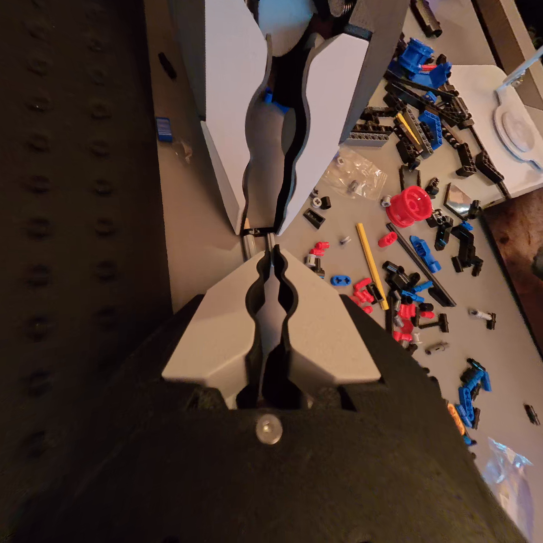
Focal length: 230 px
<question>Please report the distance between the lens and the surface at (x=249, y=217). Measure in mm. Return JSON.</question>
<answer>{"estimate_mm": 158}</answer>
<question>how far is the surface at (x=409, y=362) from the surface at (x=280, y=355) in real life
Measure in mm. Return JSON.</question>
<answer>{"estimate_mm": 86}</answer>
<question>how about the surface at (x=48, y=213), is it farther than 42 mm from the camera
Return JSON.</question>
<answer>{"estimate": true}</answer>
